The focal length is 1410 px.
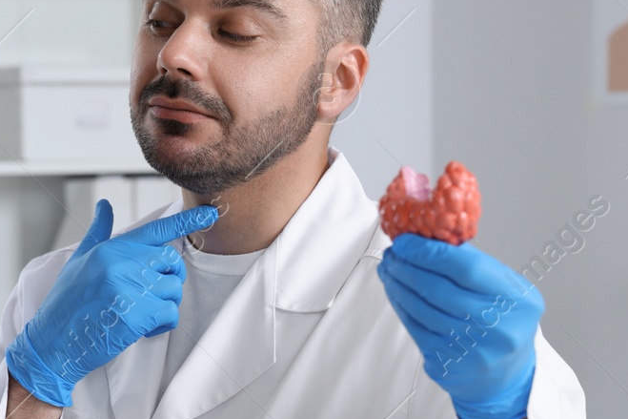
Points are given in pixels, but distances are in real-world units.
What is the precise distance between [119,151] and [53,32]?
362 mm

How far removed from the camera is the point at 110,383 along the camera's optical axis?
149cm

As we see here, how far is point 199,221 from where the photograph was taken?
1428 mm

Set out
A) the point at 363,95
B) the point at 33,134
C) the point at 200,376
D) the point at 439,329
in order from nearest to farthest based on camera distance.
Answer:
the point at 439,329, the point at 200,376, the point at 33,134, the point at 363,95

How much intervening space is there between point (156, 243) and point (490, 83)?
1797 mm

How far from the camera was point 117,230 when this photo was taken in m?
2.49

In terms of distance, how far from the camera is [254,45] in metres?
1.48

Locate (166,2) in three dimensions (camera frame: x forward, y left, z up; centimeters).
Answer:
(150, 16, 22)

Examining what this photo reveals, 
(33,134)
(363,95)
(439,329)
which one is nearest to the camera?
(439,329)

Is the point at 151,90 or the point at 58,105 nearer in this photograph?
the point at 151,90

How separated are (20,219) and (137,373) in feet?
4.40

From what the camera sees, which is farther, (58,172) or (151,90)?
(58,172)

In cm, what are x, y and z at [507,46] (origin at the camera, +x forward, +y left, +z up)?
(308, -40, 34)

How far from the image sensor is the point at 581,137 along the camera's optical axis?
2.88m

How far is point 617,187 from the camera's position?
280 cm

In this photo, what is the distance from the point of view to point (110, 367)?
1.50m

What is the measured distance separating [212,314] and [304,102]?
25cm

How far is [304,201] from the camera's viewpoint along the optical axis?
157cm

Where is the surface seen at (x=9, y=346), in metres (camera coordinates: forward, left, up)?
(1.42, 0.31, -0.14)

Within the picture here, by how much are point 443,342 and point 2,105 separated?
1567mm

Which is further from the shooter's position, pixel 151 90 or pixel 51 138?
pixel 51 138

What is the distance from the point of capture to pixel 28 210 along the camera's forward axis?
2.77m

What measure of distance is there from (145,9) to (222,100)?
16 centimetres
